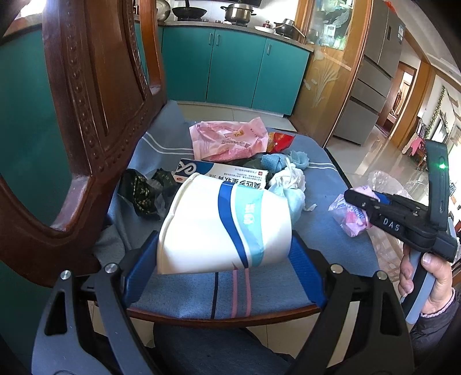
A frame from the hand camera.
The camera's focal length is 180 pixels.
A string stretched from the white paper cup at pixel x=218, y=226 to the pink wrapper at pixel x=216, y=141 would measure 0.217 meters.
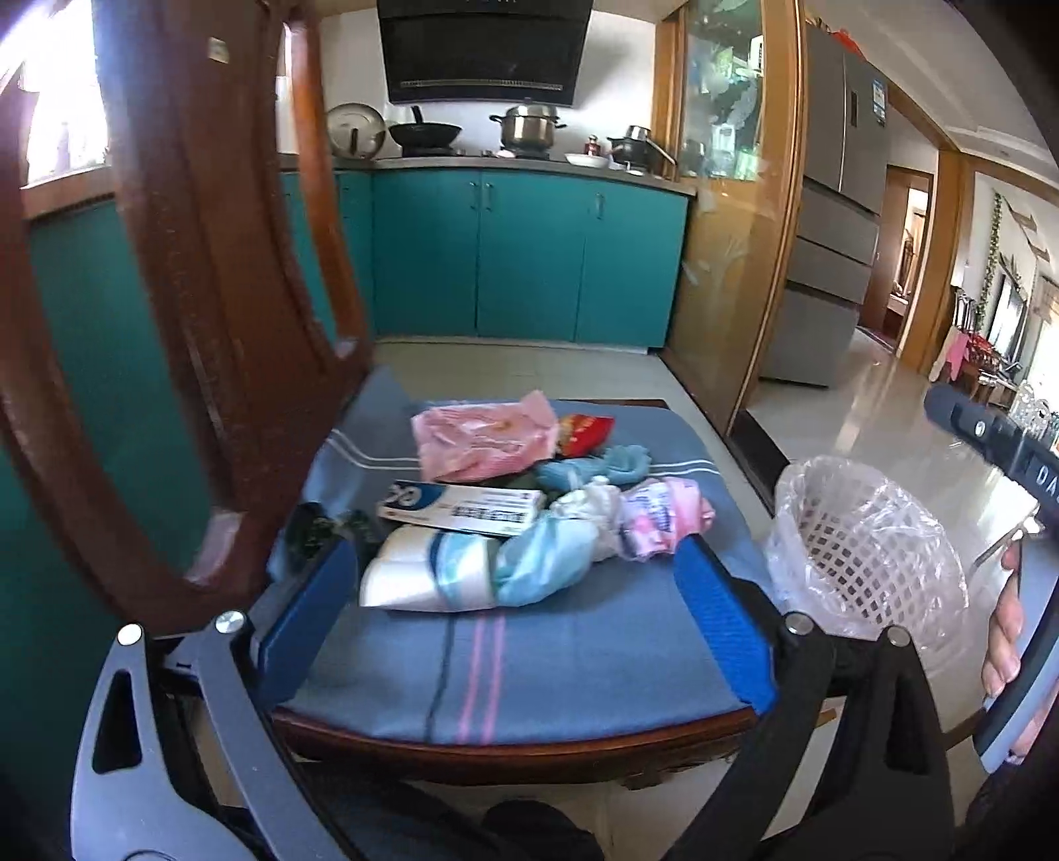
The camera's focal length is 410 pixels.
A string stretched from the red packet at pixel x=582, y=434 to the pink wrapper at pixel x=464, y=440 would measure 0.115 meters.
